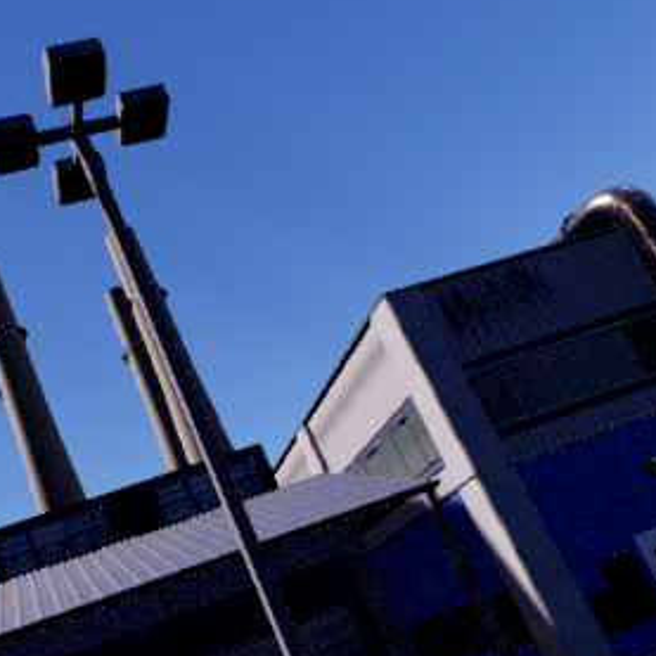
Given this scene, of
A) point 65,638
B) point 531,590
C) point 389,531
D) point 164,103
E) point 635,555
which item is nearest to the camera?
point 164,103

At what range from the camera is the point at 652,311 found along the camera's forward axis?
22237 mm

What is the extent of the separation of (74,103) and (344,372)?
48.1 ft

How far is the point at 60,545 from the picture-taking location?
24485 mm

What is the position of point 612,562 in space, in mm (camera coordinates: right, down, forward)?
(6279, 5456, 17932)

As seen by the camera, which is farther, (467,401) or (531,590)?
(467,401)

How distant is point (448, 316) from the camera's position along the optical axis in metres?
20.5

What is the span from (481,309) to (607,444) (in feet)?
14.7

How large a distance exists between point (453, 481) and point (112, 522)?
1250 centimetres

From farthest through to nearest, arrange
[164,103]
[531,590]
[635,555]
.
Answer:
[635,555], [531,590], [164,103]

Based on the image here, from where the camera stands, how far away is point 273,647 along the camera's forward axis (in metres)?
22.1

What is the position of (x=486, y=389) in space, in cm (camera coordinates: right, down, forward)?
(372, 173, 1982)

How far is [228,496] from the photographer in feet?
26.7

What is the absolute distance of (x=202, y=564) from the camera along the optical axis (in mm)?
16559

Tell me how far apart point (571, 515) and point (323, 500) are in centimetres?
602

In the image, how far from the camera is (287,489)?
24029mm

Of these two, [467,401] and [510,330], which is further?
[510,330]

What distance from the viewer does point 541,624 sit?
17094 millimetres

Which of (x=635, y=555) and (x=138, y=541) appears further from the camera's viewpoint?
(x=138, y=541)

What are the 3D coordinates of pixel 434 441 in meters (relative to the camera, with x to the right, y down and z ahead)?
(2.50, 2.96, 19.36)

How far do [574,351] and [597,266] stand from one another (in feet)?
8.88

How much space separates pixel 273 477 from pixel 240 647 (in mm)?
7392

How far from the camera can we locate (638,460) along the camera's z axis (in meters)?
19.8
